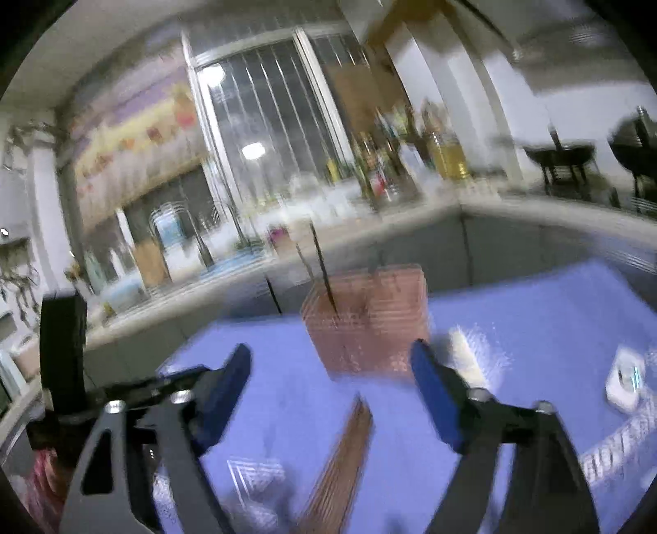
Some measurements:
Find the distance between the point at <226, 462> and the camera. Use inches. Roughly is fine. Roughly 10 inches.
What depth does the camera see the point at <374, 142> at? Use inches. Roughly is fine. Depth: 48 inches.
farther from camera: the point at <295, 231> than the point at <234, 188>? no
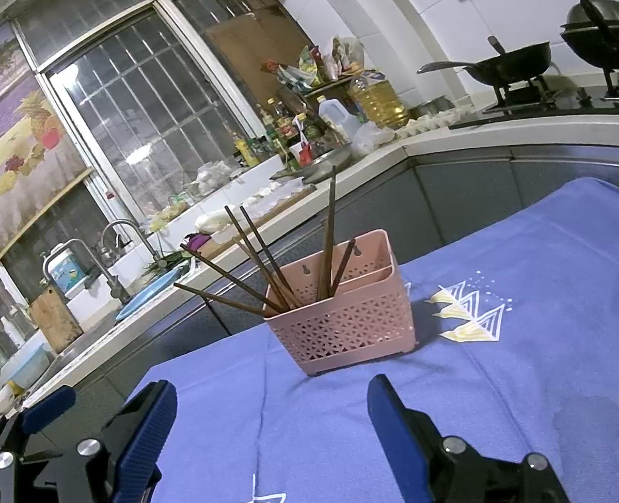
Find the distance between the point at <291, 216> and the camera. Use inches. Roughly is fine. Roughly 33 inches.
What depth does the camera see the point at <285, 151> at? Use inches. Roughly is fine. Depth: 52 inches.
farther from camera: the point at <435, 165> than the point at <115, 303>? no
